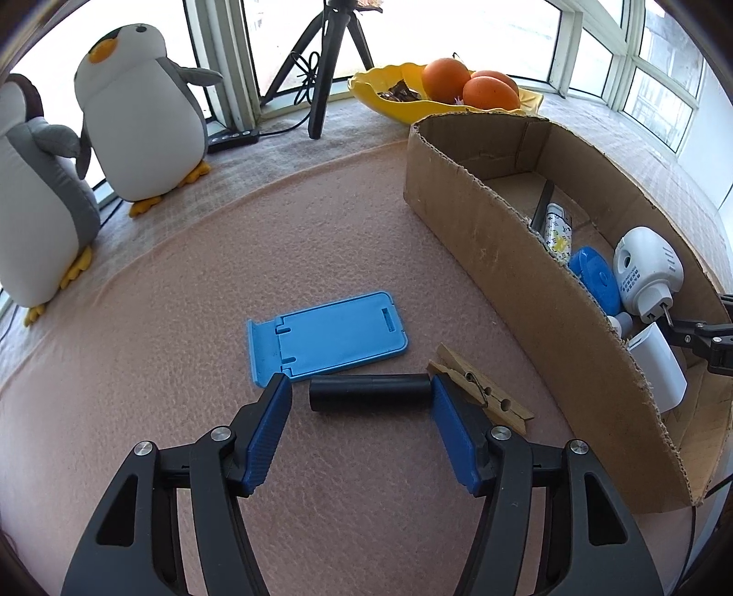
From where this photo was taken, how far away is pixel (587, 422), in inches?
Close to 3.5 in.
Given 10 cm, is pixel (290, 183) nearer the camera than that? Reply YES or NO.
NO
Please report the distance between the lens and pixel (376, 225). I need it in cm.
Its depth is about 18.2 cm.
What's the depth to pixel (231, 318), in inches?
Maybe 5.9 in.
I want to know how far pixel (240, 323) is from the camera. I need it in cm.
The depth is 14.7 cm.
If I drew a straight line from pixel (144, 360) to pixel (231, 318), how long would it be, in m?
Just about 0.067 m.
